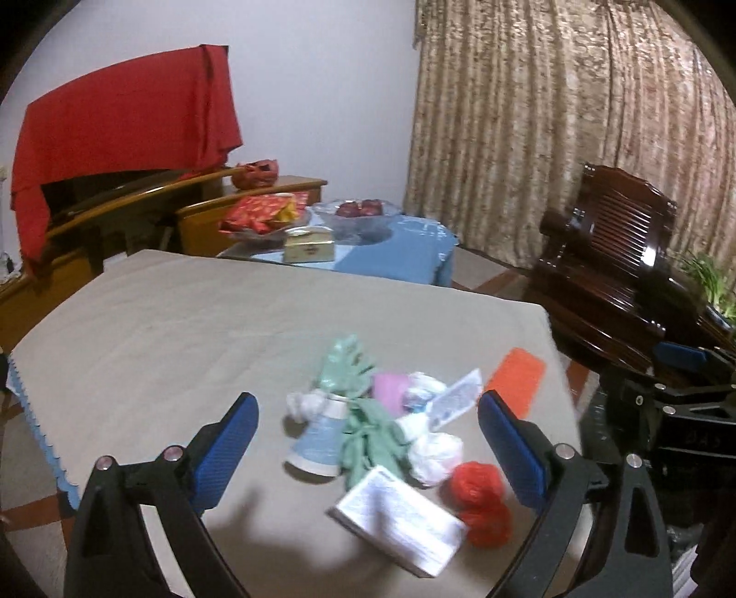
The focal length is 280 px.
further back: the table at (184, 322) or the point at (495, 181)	point at (495, 181)
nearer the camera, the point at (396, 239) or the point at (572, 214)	point at (396, 239)
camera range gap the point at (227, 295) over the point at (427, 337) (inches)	3.4
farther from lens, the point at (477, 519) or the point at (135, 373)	point at (135, 373)
